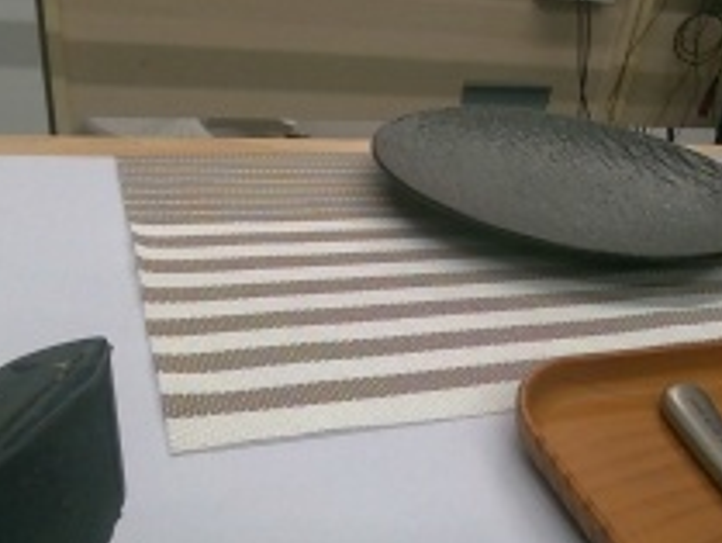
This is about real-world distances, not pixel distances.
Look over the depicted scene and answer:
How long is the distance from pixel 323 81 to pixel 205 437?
1.361m

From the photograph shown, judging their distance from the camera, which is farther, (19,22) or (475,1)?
(475,1)

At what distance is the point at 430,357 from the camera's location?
0.856 feet

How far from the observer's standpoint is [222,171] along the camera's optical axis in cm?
39.7

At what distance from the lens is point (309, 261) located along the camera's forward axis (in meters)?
0.318

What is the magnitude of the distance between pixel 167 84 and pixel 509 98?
71.6cm

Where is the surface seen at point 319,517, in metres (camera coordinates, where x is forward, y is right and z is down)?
(0.190, -0.011, 0.063)

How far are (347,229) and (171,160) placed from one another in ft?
0.367

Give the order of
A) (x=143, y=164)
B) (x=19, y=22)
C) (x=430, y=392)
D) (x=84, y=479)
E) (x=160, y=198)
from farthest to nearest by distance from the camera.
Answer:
(x=19, y=22), (x=143, y=164), (x=160, y=198), (x=430, y=392), (x=84, y=479)

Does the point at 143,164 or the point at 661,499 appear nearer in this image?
the point at 661,499

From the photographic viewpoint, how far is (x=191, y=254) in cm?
31.0

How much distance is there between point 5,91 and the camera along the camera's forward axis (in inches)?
50.73

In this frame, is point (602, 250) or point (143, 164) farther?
point (143, 164)

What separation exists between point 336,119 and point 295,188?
1193mm

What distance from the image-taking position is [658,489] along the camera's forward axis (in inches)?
8.16

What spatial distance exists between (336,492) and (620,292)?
0.586ft

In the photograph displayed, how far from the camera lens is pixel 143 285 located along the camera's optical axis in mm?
285

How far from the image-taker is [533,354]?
0.883 feet

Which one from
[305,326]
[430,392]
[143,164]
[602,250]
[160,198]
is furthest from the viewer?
[143,164]

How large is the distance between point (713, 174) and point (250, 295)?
0.282 meters

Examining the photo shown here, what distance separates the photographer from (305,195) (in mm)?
383

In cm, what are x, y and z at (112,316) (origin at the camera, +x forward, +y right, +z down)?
(26.4, -8.7, 1.6)

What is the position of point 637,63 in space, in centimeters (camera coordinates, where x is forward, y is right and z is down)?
(169.0, 62.0, -46.2)
